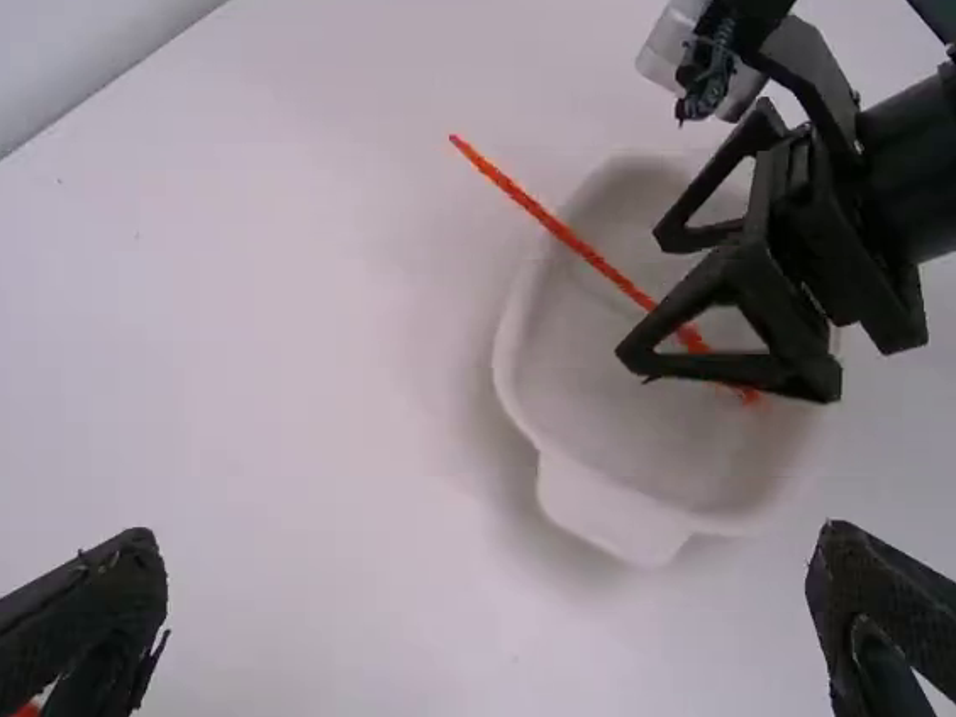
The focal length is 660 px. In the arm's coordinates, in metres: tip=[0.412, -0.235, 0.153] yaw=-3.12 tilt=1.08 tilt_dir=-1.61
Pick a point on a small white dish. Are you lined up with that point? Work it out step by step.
Small white dish: pixel (607, 514)
Going straight down, the gripper lands at: (433, 700)
Gap right in the picture: about 0.061 m
Gap up in the picture: about 0.059 m
Picture right, in the arm's axes = (cos(yaw), sin(yaw)) = (cos(-3.12), sin(-3.12)) = (-1.000, -0.022)
Picture up, in the arm's axes = (-sin(yaw), cos(yaw)) = (0.022, -1.000)
Move = gap right * picture right + gap up * picture up = 0.061 * (-1.000, -0.022) + 0.059 * (0.022, -1.000) = (-0.060, -0.060) m
Target = tip + move = (0.412, -0.235) + (-0.060, -0.060) = (0.352, -0.295) m
Distance to move = sqrt((-0.060)^2 + (-0.060)^2) = 0.085 m
Lined up (within 0.02 m)? 0.085 >= 0.02, so no
